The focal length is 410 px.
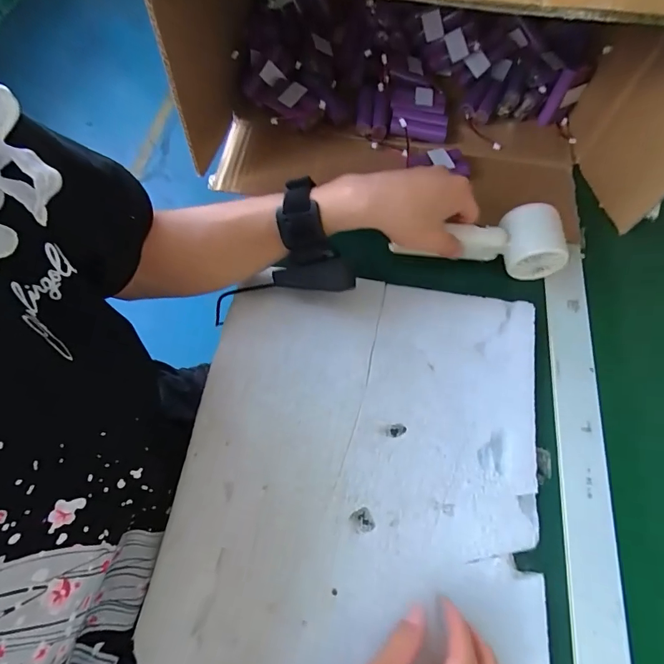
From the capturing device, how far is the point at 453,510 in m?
0.318

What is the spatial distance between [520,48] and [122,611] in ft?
2.292

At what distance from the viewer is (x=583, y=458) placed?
1.144 ft

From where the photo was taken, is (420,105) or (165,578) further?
(420,105)

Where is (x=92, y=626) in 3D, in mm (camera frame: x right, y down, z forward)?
(-188, 231, 319)

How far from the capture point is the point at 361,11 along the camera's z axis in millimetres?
458

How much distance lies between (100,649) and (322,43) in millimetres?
623

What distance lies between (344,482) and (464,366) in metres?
0.147

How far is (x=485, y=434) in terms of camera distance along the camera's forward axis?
0.343m

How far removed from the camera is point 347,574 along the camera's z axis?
0.980ft

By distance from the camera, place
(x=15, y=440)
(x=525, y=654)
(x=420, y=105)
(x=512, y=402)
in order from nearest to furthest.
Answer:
(x=15, y=440)
(x=525, y=654)
(x=512, y=402)
(x=420, y=105)

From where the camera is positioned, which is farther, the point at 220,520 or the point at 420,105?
the point at 420,105

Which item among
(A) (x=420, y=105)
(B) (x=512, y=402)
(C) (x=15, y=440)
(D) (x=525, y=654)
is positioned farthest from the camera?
(A) (x=420, y=105)

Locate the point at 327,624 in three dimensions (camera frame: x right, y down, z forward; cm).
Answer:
(-0.3, 20.3, 28.2)

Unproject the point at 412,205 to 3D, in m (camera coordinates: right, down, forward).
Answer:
(0.064, -0.100, 0.321)

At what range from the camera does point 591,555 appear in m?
0.318

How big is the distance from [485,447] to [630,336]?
3.922ft

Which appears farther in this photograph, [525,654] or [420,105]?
[420,105]

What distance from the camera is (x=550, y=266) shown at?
1.298 ft

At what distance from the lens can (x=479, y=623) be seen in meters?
0.281

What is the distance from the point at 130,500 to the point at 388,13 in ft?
1.805

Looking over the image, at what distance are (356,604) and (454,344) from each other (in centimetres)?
22.2

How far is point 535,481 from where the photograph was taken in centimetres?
33.1
